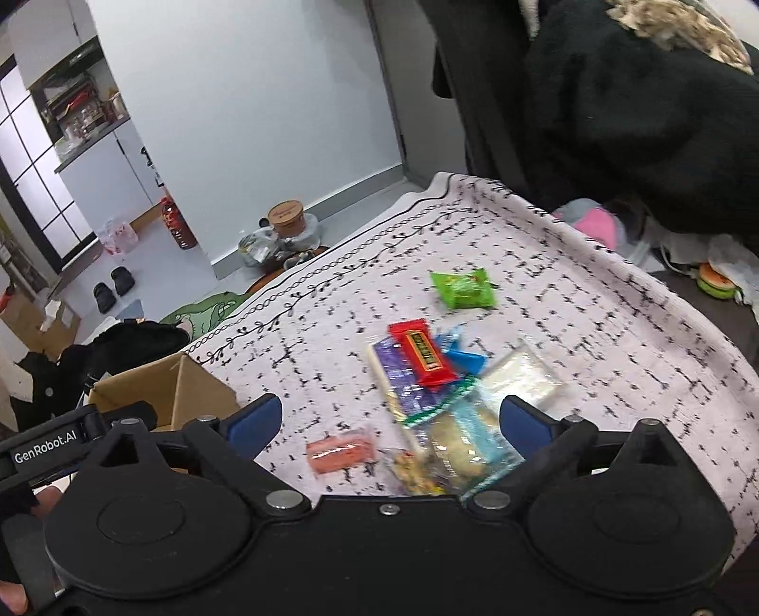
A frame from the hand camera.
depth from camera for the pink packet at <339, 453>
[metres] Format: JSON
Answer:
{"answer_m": 0.257}
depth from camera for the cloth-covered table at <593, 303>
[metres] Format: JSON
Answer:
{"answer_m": 0.297}
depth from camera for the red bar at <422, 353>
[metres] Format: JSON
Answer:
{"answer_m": 0.267}
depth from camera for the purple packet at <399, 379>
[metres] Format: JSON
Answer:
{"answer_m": 0.280}
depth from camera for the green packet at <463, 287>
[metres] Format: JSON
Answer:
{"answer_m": 0.324}
